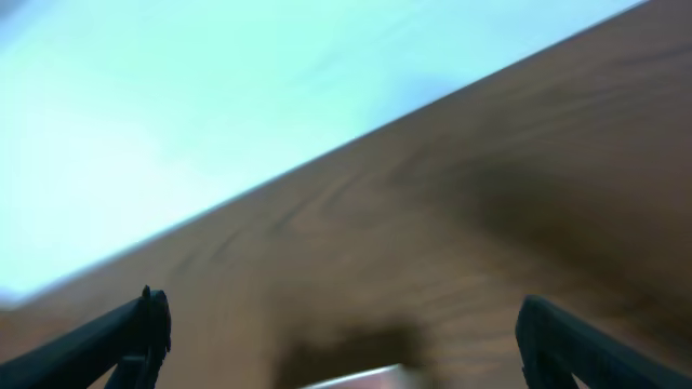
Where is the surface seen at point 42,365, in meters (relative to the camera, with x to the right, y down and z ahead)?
(-0.054, 0.031, 0.063)

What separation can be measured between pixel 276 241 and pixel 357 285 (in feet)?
0.510

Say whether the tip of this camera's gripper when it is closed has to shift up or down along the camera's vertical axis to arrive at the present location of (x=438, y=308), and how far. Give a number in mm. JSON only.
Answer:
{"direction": "down", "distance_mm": 90}

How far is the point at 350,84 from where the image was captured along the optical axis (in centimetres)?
45.6

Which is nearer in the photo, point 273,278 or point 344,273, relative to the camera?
point 344,273

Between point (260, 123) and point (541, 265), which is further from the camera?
point (260, 123)

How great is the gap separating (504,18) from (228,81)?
34.0cm

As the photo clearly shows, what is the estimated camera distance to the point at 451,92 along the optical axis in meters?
0.502

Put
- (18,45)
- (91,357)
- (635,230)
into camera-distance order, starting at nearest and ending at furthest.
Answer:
(91,357), (635,230), (18,45)

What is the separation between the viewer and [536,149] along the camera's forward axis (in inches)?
16.25

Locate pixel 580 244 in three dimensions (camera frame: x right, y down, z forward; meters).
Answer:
(0.235, 0.051, 0.345)

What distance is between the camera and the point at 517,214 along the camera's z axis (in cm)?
38.7

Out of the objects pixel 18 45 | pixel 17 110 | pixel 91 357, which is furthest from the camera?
pixel 17 110

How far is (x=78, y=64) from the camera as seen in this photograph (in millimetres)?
374

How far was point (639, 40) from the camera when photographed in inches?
16.54

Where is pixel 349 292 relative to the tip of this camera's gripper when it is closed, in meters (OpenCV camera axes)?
(0.009, 0.088, 0.338)

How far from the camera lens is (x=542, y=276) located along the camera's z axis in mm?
347

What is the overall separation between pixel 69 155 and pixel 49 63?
0.143m

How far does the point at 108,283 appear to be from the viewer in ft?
2.182

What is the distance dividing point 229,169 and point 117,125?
0.517 feet

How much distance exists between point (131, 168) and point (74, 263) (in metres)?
0.332

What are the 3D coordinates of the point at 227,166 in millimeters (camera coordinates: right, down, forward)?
(-177, -40, 539)

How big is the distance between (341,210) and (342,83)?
6.78 inches

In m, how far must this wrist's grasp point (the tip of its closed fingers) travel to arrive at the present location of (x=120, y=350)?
0.052

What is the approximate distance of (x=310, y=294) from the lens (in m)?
0.457

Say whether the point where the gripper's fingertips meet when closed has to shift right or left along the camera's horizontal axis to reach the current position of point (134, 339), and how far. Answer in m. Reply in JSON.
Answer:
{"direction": "left", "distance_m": 0.048}

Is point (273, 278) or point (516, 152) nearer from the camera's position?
point (516, 152)
